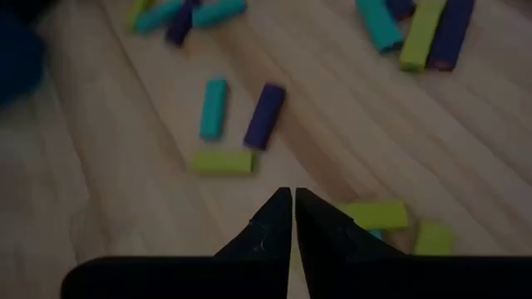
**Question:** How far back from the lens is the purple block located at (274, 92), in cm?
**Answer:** The purple block located at (274, 92) sits about 30 centimeters away.

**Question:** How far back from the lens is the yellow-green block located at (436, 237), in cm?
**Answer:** The yellow-green block located at (436, 237) sits about 22 centimeters away.

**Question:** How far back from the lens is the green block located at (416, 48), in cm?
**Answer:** The green block located at (416, 48) sits about 26 centimeters away.

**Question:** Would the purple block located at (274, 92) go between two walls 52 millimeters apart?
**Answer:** yes

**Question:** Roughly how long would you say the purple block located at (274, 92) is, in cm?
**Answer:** Roughly 7 centimeters at its longest.

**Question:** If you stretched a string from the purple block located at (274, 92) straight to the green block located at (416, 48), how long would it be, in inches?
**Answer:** I'd say 6 inches.

